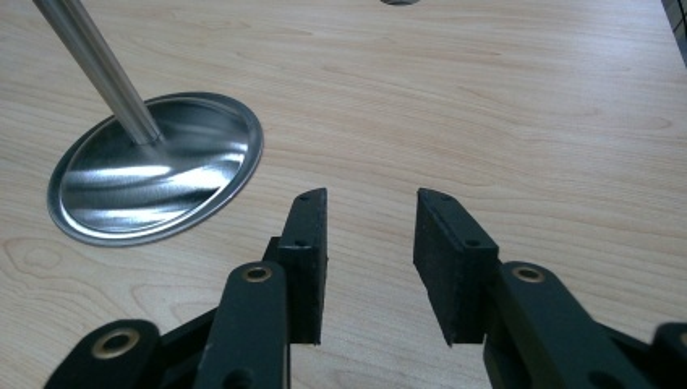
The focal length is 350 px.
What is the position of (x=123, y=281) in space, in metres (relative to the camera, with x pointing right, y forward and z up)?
(-0.119, 0.190, -0.047)

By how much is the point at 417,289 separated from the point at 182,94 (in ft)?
0.793

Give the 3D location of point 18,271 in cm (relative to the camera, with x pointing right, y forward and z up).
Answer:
(-18.4, 19.8, -4.4)

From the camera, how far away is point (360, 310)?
0.560ft

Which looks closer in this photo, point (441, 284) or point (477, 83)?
point (441, 284)

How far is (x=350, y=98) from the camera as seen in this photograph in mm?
276

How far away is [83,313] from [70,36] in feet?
0.464

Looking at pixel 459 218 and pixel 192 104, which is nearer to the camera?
pixel 459 218

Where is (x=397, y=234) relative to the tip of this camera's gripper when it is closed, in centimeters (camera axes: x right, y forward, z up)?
(2.2, 8.4, -1.6)

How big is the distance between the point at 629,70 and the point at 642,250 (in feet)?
0.566

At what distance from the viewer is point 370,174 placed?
0.226 metres

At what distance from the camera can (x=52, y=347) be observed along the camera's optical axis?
170 mm

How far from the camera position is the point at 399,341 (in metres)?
0.160

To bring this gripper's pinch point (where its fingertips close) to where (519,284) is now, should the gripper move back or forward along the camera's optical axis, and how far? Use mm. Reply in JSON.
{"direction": "back", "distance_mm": 45}

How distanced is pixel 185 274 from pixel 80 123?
0.186 m

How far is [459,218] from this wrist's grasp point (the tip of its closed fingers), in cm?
3.3

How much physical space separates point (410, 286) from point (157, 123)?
0.214 meters

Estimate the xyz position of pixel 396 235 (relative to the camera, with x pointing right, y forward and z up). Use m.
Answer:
(0.030, 0.196, -0.023)

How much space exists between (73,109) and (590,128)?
1.315 ft

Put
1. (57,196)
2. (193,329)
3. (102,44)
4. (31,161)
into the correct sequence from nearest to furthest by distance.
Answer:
1. (193,329)
2. (102,44)
3. (57,196)
4. (31,161)

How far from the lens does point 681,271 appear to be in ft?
0.561

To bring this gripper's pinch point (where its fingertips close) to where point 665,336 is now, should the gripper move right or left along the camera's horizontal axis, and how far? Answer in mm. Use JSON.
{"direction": "right", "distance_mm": 42}

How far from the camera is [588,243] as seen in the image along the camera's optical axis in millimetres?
184

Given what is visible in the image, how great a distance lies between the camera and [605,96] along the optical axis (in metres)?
0.257

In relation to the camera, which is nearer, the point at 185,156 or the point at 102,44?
the point at 102,44

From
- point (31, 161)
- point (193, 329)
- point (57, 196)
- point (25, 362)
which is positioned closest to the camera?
point (193, 329)

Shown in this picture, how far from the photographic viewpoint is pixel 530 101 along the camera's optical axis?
25.8cm
